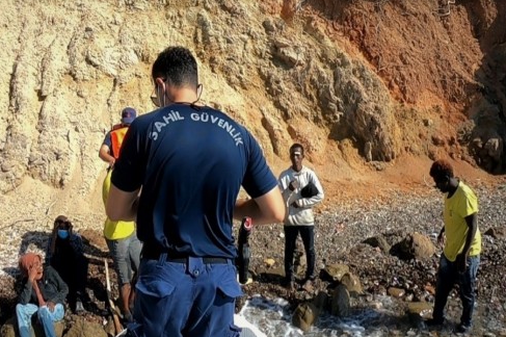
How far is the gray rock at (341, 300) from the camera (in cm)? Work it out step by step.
Edge pixels: (341, 284), (340, 317)
True size ≈ 40.7 cm
Size in pixels = √((341 - 340)² + (317 - 284)²) = 33 px
Focal length ≈ 540 px
Distance = focal length · true size / size in pixels = 540 · 40.7 / 33 = 666.0 cm
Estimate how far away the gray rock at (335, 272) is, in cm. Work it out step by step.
Edge pixels: (325, 270), (349, 270)
True size ≈ 33.6 cm
Size in pixels = 349 - 325 = 24 px
Distance = focal length · true size / size in pixels = 540 · 33.6 / 24 = 756.0 cm
